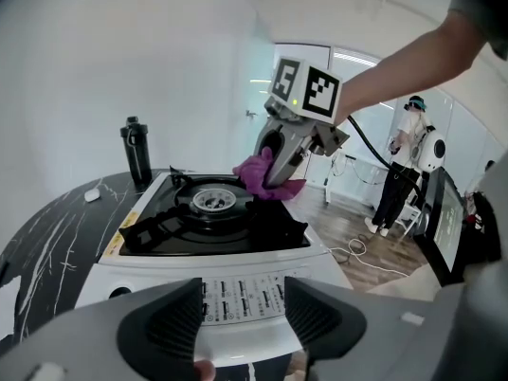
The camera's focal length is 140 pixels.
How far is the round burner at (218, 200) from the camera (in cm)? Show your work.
Actual size ~ 6.9 cm
Endpoints: (192, 200), (236, 200)
Size in the image = 236 - 192 = 44 px
Distance from the camera = focal length * actual size / size in the image = 140 * 6.9 / 44 = 22.0 cm
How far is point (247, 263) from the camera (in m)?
0.13
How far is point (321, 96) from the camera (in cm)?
13.0
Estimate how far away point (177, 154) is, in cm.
108.5
